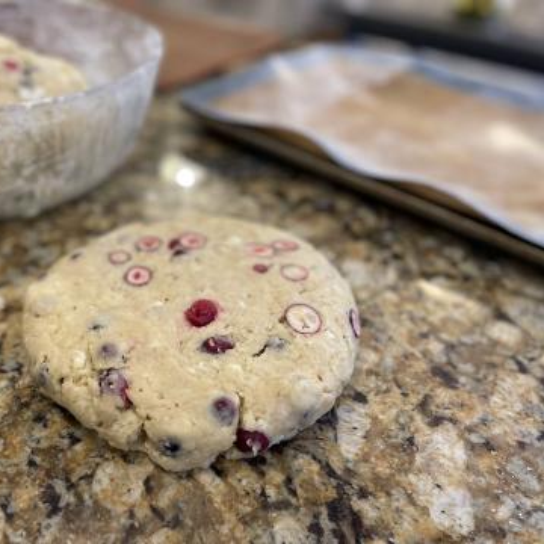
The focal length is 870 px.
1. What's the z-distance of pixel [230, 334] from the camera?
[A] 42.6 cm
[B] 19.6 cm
[A]
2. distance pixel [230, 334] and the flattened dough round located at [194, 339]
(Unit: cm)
1.8 cm
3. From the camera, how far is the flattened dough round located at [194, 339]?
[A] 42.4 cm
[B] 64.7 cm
[A]
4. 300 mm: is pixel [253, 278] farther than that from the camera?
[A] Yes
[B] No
[A]
